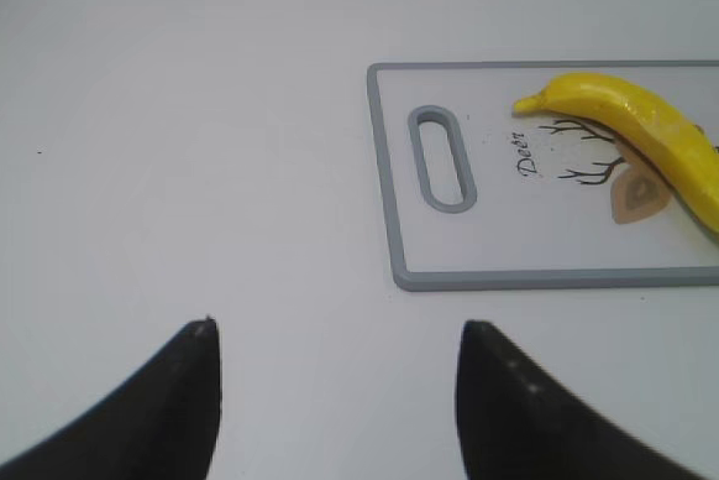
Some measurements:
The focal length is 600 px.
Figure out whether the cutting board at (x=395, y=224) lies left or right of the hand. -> Right, no doubt.
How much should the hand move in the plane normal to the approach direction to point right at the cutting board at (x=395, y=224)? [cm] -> It's 4.4 cm right and 8.5 cm down in the gripper's frame.
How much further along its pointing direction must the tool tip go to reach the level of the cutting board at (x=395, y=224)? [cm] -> Around 28.5 cm to go.
